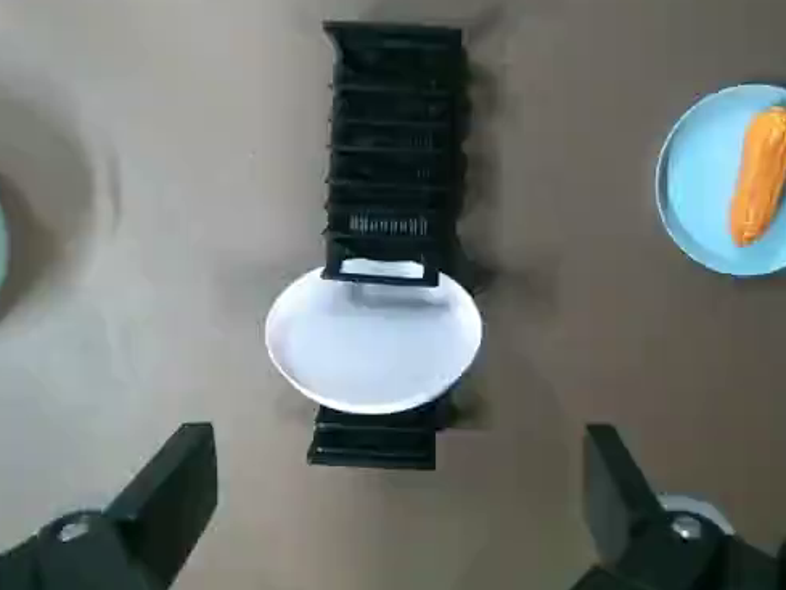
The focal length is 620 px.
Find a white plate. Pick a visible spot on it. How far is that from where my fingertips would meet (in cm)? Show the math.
Where the fingertips would meet: pixel (403, 429), depth ≈ 15.6 cm
White plate: pixel (373, 349), depth ≈ 54.5 cm
Forward = object depth - fingertip depth = 54.5 - 15.6 = 38.9 cm
Right of the fingertips ≈ -4.7 cm
Down from the fingertips ≈ 6.6 cm
Distance = √(forward² + right² + down²) = √(38.9² + (-4.7)² + 6.6²) = 39.7 cm
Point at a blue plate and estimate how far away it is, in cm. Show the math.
Pixel: (698, 164)
Edge pixels: (751, 86), (751, 275)
Size in pixels = 275 - 86 = 189 px
Real size ≈ 18.6 cm
Depth = focal length · real size / size in pixels = 620 · 18.6 / 189 = 61.0 cm
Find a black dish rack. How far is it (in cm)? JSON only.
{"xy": [397, 161], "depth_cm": 57.8}
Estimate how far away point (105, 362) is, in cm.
64.1
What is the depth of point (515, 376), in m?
0.641
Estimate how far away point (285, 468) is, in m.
0.654
